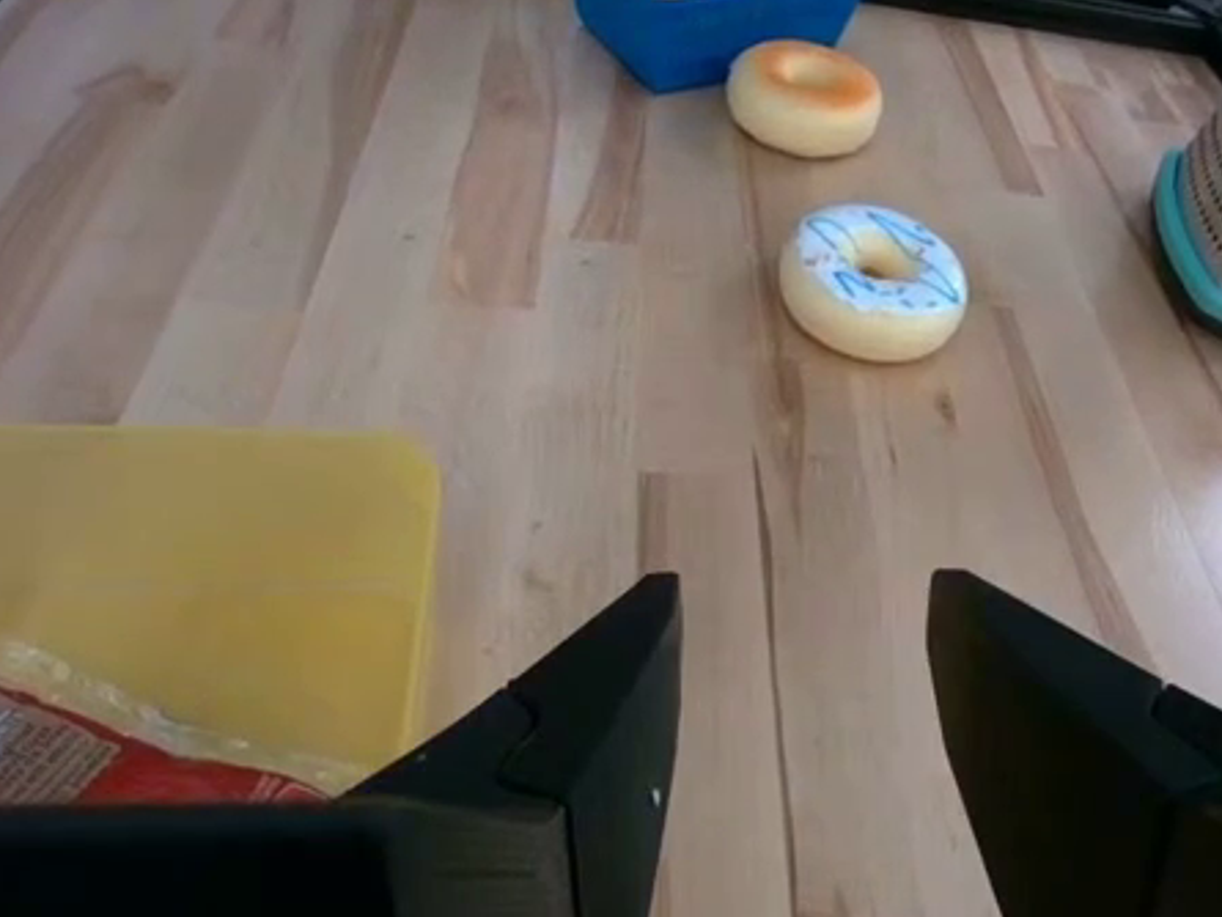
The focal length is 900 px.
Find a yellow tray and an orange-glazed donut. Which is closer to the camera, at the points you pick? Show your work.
Yellow tray: at (204, 558), depth ≈ 26.0 cm
Orange-glazed donut: at (803, 94), depth ≈ 45.7 cm
Depths: 26.0 < 45.7
Answer: yellow tray
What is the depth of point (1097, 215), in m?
0.488
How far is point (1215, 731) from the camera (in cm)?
6.7
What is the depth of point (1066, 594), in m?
0.327
